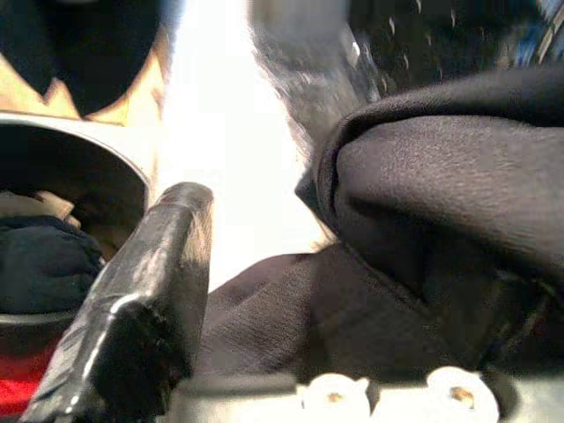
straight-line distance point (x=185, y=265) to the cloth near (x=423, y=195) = 5 cm
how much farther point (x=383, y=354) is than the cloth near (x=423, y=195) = 3 cm
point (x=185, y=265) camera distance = 7 cm
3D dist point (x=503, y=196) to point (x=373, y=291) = 6 cm
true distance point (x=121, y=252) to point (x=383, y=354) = 7 cm
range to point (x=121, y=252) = 6 cm
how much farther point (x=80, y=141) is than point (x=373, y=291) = 41 cm
